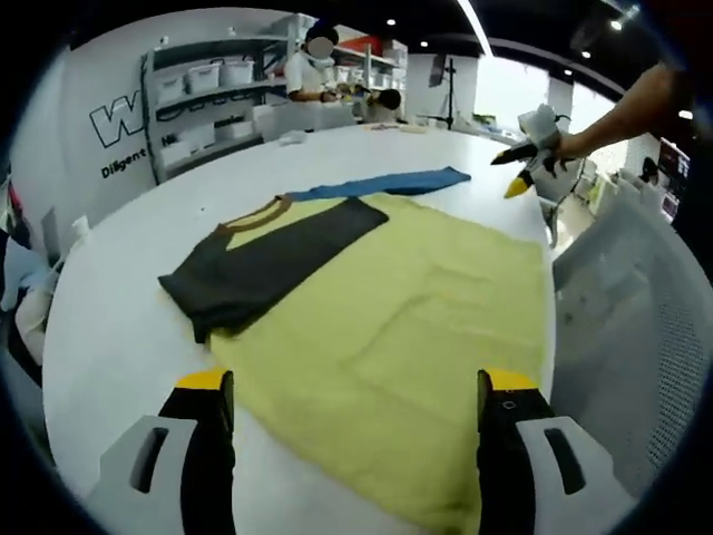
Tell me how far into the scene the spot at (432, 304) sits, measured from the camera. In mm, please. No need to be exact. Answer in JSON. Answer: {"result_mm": 208}
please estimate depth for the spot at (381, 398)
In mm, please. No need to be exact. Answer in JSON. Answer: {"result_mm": 142}
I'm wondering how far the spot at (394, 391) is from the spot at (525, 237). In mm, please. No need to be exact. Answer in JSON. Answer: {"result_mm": 316}
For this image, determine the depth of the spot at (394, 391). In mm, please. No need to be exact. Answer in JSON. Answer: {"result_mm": 146}
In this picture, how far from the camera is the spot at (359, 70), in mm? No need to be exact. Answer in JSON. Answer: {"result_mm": 2806}
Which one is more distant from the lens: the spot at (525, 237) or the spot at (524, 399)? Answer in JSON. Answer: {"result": "spot at (525, 237)"}
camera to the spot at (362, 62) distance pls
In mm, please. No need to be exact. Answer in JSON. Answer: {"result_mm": 2710}
